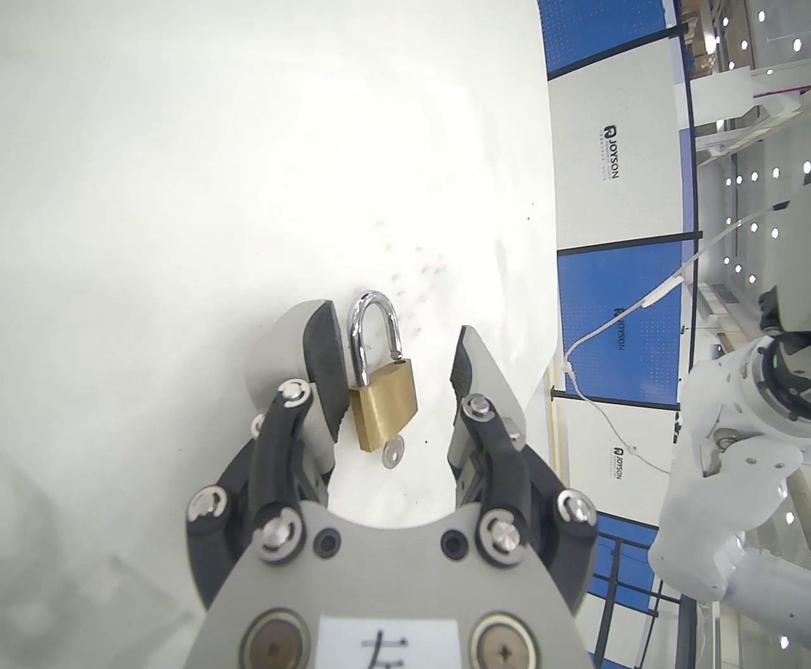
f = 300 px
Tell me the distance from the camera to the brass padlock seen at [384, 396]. ~14.7 centimeters
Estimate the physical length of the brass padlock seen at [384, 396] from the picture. ~7.5 centimeters
